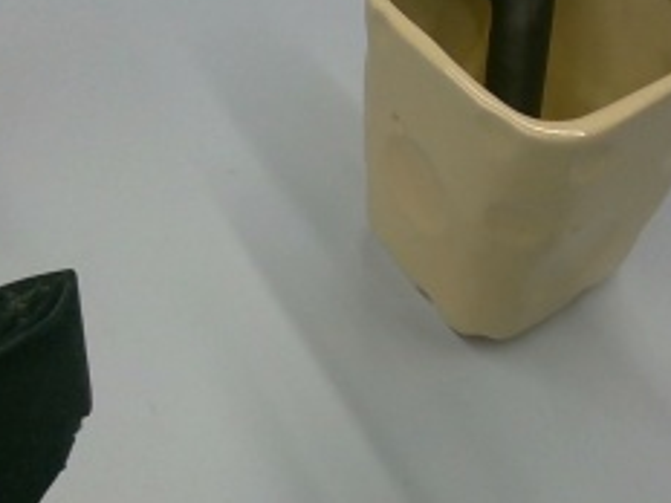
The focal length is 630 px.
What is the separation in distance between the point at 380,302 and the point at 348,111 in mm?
106

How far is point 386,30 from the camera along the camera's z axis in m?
0.165

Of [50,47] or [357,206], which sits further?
[50,47]

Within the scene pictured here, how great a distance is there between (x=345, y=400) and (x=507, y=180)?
0.341 feet

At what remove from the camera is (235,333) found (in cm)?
23.6

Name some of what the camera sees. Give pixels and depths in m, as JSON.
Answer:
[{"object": "cup", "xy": [536, 180], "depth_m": 0.149}]

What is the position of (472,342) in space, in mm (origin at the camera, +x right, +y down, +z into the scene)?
(50, 33, 229)

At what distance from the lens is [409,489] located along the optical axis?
0.660 feet

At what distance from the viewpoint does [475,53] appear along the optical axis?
0.216 m

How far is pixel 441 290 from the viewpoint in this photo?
0.703 ft

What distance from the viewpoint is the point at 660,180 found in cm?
18.4

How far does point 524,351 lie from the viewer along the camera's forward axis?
226 millimetres

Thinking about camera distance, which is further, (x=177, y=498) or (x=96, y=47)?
(x=96, y=47)

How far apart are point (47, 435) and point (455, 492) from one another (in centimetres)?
15.5

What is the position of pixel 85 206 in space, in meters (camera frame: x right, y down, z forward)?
(-0.109, -0.020, 0.275)

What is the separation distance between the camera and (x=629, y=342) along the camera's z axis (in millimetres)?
226

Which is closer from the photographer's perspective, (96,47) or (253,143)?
(253,143)

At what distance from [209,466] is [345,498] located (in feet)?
0.152
